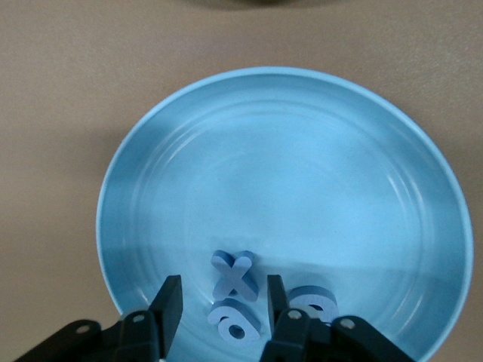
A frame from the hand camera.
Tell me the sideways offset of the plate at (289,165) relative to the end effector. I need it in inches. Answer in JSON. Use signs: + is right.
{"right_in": 1.5}

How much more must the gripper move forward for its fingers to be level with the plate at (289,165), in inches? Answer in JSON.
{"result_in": 0.5}

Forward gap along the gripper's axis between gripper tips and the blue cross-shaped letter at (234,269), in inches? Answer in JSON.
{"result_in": 0.8}

